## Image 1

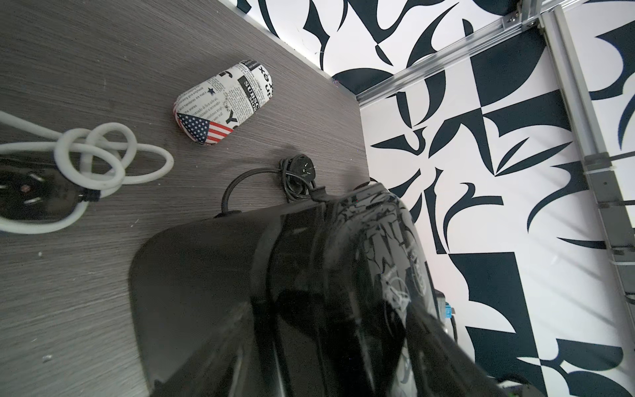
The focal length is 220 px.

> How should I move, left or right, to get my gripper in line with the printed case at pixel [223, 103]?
Left.
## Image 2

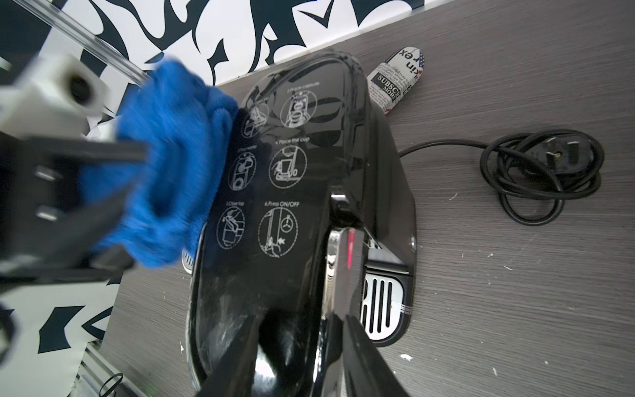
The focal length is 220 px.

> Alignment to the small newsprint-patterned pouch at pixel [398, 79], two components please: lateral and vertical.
126 millimeters to the right / 90 millimeters up.
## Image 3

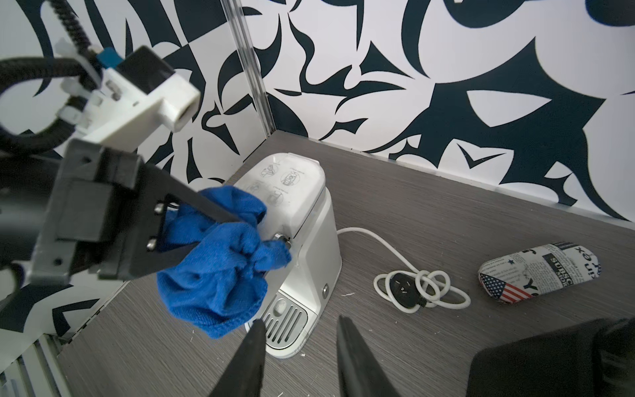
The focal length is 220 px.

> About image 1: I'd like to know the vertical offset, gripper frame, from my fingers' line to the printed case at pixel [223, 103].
55 millimeters up.
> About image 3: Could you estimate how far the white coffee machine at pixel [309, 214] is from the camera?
Around 244 millimeters.
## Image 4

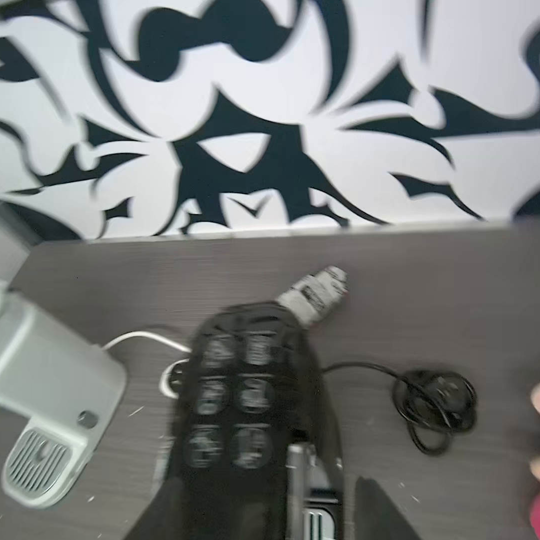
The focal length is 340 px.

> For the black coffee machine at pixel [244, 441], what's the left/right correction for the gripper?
21 millimeters to the left.
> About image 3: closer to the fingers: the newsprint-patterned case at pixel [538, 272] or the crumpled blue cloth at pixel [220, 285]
The crumpled blue cloth.
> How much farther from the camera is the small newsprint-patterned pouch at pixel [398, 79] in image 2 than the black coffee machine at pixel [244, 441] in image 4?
101 millimeters.
